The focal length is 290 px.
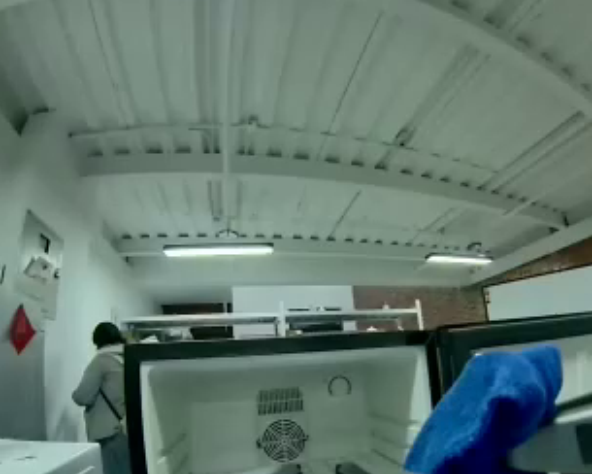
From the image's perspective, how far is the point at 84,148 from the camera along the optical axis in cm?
225.1

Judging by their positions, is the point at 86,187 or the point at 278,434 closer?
the point at 278,434

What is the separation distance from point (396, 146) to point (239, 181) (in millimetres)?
1440

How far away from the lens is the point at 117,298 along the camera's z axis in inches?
129.39

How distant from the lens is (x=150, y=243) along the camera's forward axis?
12.007 feet

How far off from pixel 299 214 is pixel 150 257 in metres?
2.166

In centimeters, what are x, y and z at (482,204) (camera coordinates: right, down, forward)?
(203.9, -44.3, 297.4)

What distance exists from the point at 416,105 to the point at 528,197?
2.149 m

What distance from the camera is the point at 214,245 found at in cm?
319.4

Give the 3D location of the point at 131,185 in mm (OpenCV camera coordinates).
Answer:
(-1562, -545, 2703)

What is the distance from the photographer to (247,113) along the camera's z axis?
2170 millimetres

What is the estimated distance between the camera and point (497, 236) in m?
3.762

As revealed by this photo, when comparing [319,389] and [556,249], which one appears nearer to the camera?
[319,389]

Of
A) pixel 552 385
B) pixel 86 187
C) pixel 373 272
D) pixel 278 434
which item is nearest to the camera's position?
pixel 552 385

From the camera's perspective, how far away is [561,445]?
79mm

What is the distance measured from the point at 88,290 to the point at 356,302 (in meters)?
3.277

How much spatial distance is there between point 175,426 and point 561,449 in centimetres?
46.0

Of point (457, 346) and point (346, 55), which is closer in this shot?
point (457, 346)

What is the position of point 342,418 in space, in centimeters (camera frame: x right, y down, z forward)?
(9.0, 35.1, 49.2)

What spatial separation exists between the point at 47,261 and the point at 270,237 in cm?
257.6

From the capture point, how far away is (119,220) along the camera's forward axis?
10.631 ft

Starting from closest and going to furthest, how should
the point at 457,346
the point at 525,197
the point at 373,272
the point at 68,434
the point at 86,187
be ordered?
the point at 457,346
the point at 68,434
the point at 86,187
the point at 525,197
the point at 373,272

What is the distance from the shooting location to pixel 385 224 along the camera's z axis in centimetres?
367.4
